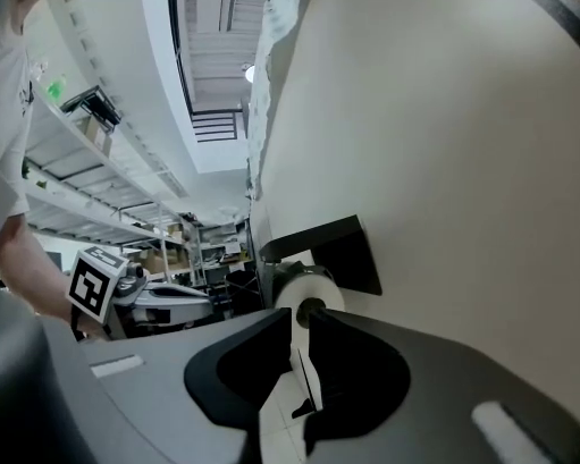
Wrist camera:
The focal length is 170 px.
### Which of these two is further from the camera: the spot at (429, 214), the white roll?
the white roll

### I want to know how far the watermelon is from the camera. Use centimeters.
not in frame

